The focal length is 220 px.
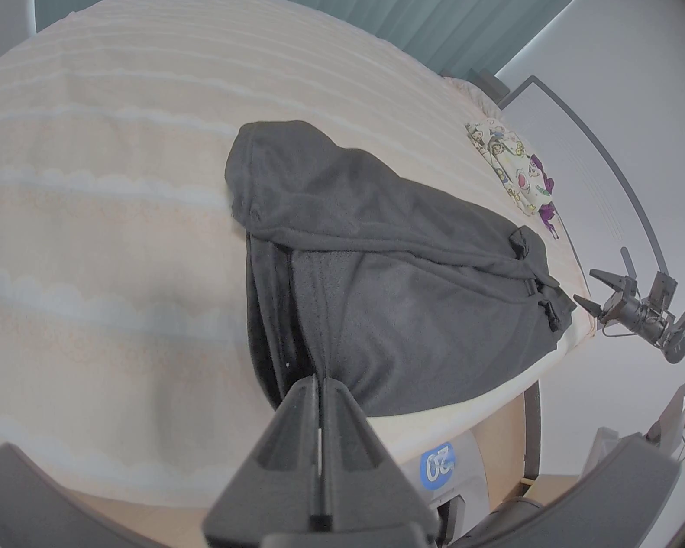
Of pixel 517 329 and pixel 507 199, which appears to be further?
pixel 507 199

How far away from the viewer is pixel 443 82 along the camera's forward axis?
87.6 cm

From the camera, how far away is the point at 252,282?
113 mm

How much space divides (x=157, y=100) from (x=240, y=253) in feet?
0.57

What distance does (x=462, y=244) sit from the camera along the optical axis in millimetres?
219

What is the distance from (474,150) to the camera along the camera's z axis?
0.49 m

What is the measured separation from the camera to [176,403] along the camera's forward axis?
3.07 inches

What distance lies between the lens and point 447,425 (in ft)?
0.49

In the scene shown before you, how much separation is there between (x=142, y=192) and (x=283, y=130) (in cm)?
11.3

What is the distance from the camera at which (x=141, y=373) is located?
2.93 inches

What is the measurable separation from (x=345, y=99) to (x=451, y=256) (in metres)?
0.25

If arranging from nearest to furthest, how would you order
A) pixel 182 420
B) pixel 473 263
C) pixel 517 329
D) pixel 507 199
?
pixel 182 420 → pixel 473 263 → pixel 517 329 → pixel 507 199

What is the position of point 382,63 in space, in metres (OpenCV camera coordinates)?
(0.125, -0.573, 0.473)

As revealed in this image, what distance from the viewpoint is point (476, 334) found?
0.631ft

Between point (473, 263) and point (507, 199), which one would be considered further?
point (507, 199)

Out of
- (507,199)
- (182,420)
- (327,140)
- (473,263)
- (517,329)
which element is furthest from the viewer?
(507,199)

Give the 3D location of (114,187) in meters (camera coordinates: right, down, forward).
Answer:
(-0.138, -0.053, 0.090)

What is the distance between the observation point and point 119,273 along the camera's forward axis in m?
0.08

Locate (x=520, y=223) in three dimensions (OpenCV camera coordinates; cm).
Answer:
(41.5, -11.2, 44.5)

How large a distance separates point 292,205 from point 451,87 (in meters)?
1.38

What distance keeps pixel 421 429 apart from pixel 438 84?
1169mm

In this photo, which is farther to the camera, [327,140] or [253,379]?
[327,140]

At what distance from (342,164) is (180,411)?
0.19 metres
